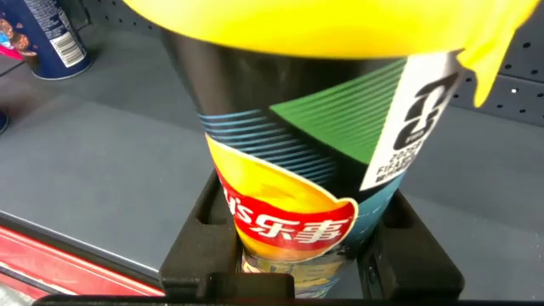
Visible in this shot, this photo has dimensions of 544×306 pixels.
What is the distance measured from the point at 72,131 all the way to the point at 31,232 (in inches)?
4.16

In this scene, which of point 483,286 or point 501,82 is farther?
point 501,82

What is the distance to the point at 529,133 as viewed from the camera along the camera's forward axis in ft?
1.083

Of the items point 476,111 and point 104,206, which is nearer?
point 104,206

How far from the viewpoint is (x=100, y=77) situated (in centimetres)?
33.6

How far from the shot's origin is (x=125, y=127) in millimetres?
286

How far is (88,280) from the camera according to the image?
198mm

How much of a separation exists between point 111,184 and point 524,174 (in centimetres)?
39.7

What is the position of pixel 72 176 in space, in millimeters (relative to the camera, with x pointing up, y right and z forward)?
(-21, -173, 241)

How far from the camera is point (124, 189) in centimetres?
23.7

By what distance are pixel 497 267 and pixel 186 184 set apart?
0.261 meters

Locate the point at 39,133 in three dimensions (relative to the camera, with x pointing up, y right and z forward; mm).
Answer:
(18, -226, 270)

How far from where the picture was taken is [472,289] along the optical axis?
209 millimetres

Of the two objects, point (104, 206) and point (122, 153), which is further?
point (122, 153)

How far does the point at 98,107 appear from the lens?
11.90 inches

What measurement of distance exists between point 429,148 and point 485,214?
0.081 meters

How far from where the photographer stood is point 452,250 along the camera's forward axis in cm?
22.8

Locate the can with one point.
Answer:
(297, 161)
